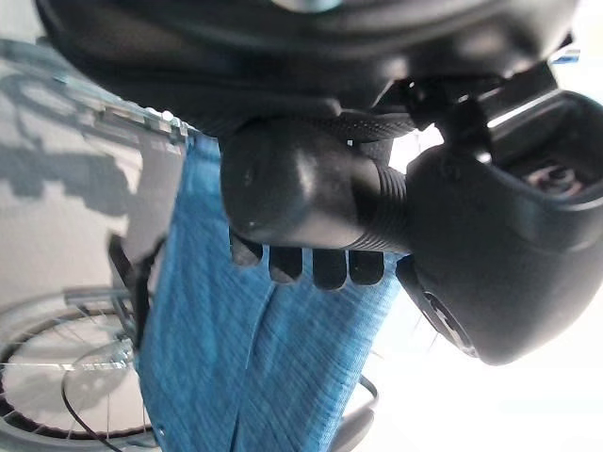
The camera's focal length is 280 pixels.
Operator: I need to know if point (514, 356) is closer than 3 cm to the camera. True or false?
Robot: false
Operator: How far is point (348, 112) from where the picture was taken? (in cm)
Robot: Roughly 6.8 cm from the viewpoint.
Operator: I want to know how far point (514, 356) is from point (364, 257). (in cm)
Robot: ~8.7 cm
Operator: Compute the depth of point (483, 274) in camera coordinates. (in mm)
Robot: Point (483, 274) sits about 63 mm away.
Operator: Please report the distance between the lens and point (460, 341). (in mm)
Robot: That's 80 mm.
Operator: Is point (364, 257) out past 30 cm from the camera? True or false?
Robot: false
